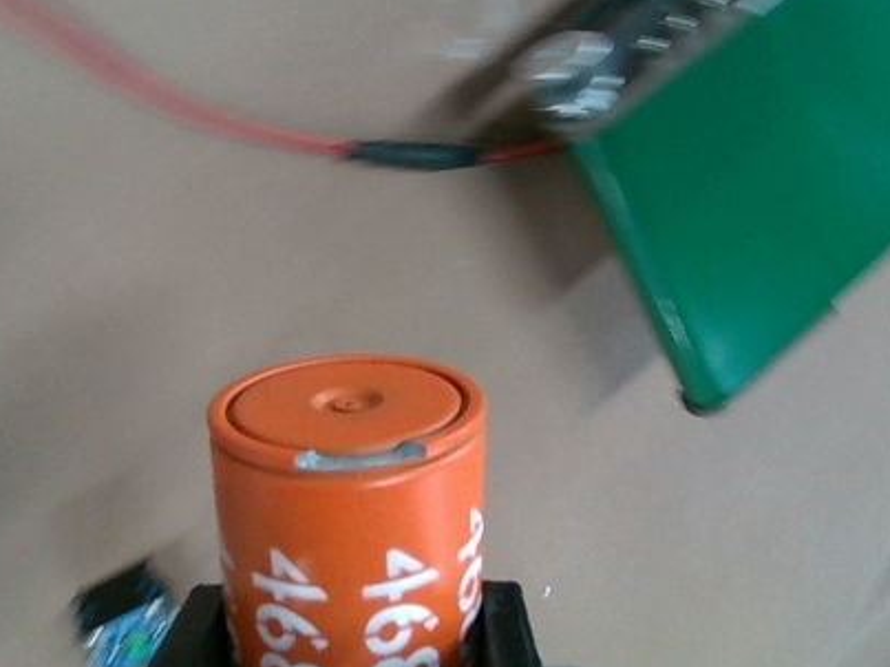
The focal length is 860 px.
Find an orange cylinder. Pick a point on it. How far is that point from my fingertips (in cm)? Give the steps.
Where the fingertips would meet: pixel (357, 629), depth ≈ 16.4 cm
Orange cylinder: pixel (347, 456), depth ≈ 12.6 cm
Forward = object depth - fingertip depth = 12.6 - 16.4 = -3.8 cm
Right of the fingertips ≈ 0.1 cm
Down from the fingertips ≈ -4.0 cm
Distance = sqrt(forward^2 + right^2 + down^2) = sqrt((-3.8)^2 + 0.1^2 + (-4.0)^2) = 5.5 cm
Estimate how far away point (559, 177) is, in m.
0.382
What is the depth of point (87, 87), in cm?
28.5
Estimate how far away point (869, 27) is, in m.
0.338
